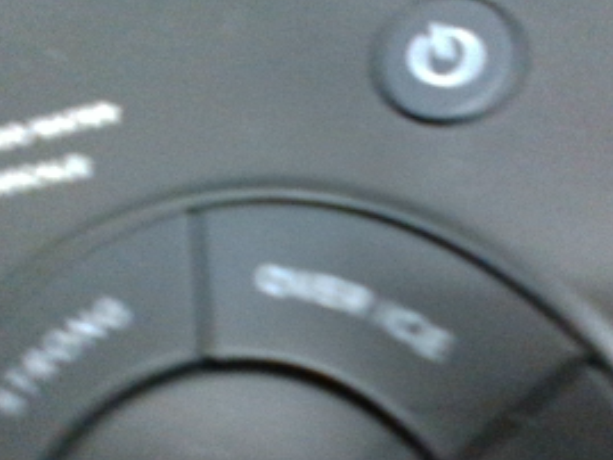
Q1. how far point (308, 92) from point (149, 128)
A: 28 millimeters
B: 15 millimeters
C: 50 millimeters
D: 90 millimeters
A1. B: 15 millimeters

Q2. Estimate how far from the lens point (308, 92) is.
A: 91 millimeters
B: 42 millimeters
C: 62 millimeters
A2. C: 62 millimeters

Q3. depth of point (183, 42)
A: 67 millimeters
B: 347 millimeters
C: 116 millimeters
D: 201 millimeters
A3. A: 67 millimeters

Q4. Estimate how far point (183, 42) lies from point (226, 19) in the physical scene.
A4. 5 millimeters

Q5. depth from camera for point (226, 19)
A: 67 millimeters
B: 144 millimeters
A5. A: 67 millimeters

